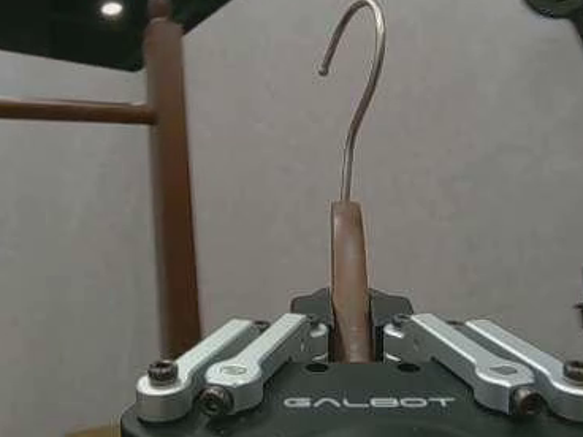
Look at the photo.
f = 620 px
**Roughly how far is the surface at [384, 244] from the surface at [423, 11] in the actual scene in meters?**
~0.56 metres.

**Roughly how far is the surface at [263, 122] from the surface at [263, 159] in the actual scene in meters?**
~0.12 metres.

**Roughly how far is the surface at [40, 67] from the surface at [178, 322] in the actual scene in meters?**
~1.97 metres.

